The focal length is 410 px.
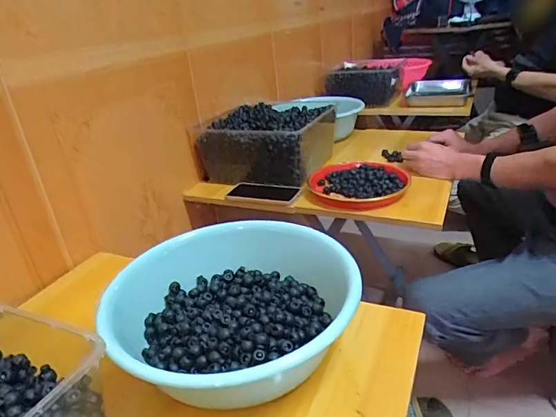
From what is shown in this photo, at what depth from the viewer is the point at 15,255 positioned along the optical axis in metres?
0.65

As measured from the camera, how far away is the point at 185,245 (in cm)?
60.5

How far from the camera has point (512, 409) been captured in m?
0.94

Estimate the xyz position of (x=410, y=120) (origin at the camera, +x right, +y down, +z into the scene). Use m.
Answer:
(0.514, -0.342, 1.606)

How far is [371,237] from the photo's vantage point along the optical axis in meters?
1.41

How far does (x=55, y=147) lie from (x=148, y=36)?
0.45 m

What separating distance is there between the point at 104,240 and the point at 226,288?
1.123 ft

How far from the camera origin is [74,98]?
0.70m

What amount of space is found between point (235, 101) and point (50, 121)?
0.75 metres

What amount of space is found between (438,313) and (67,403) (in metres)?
0.64

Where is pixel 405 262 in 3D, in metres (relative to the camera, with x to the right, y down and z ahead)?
(0.448, 0.189, 1.459)

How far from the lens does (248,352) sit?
456 millimetres

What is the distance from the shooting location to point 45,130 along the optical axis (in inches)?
26.56

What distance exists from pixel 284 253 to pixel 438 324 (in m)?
0.37

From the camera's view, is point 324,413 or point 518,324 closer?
point 324,413

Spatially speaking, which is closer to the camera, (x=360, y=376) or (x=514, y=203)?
(x=360, y=376)

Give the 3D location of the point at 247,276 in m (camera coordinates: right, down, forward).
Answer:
(-0.044, 0.099, 0.600)

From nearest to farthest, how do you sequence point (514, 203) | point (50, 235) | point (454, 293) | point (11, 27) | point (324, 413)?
point (324, 413) → point (11, 27) → point (50, 235) → point (454, 293) → point (514, 203)

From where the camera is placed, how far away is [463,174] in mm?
901

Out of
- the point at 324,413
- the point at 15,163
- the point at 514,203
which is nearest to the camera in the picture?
the point at 324,413

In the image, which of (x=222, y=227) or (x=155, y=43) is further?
(x=155, y=43)

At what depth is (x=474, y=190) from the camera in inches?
39.40

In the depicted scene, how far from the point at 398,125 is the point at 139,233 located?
1.13 meters
